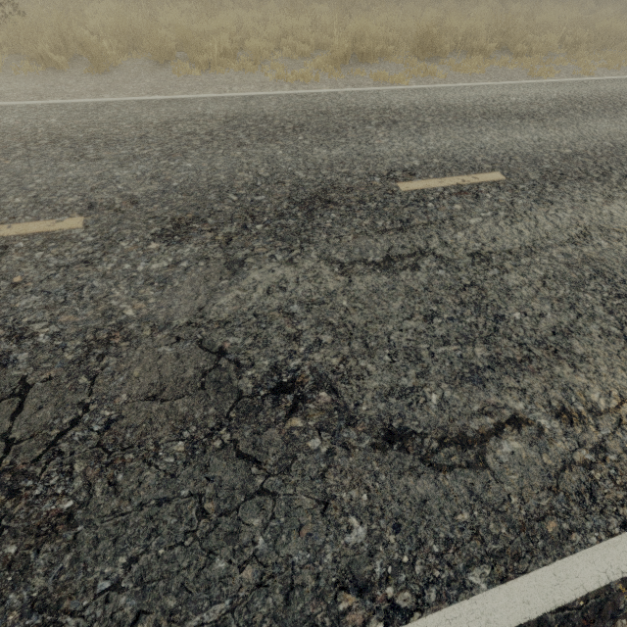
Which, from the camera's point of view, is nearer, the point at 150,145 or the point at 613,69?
the point at 150,145

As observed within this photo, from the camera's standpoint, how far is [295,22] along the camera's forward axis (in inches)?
319

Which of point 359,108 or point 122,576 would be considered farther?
point 359,108

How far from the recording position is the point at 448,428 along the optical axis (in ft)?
7.04

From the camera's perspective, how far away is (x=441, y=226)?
3410 mm

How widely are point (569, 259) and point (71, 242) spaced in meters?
4.92

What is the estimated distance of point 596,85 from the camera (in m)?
6.96

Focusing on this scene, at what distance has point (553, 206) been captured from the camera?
3.77 m

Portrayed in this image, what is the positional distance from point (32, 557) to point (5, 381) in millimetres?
1151

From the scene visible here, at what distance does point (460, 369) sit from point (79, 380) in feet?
9.08

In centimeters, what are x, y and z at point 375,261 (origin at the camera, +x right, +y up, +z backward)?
(60, 51, -303)

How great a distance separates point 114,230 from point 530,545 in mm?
4073

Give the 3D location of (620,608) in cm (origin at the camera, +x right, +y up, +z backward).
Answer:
(169, -163, -173)

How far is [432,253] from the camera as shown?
3.15 meters

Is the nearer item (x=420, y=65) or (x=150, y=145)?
(x=150, y=145)

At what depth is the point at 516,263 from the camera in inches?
123

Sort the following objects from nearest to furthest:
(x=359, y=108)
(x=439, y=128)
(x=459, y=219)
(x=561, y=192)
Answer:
1. (x=459, y=219)
2. (x=561, y=192)
3. (x=439, y=128)
4. (x=359, y=108)

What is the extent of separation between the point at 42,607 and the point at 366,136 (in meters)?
5.56

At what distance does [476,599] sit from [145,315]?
2.80 metres

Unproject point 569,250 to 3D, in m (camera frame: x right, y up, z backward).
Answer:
(2.69, 0.66, -3.29)

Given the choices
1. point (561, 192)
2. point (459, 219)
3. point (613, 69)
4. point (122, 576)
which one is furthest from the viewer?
point (613, 69)

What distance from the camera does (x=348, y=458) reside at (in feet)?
6.55

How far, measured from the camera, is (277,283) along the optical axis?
9.16ft
